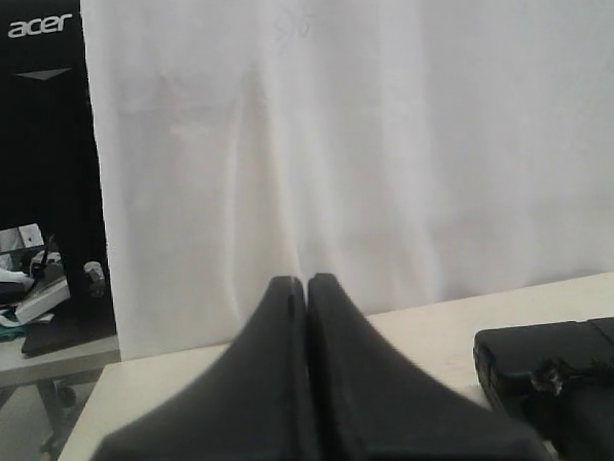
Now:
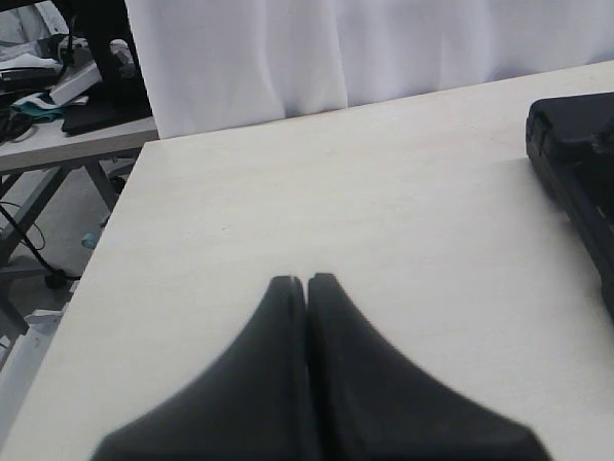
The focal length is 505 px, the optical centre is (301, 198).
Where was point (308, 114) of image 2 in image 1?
hidden
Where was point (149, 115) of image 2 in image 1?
[113, 334]
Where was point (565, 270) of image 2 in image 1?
out of view
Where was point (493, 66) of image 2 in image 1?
[440, 288]
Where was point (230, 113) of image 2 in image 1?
[195, 333]
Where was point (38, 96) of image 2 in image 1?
[2, 313]
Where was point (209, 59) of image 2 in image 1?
[178, 282]
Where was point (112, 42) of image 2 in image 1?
[86, 264]
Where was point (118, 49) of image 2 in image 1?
[91, 268]
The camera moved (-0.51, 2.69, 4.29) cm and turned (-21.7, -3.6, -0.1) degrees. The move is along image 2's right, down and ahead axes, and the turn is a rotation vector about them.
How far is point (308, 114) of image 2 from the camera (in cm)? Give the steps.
Match in image 1: hidden, so can't triangulate
Estimated depth: about 69.1 cm
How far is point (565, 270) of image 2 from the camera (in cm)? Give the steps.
Match in image 1: out of view, so can't triangulate
Estimated depth: about 37.1 cm
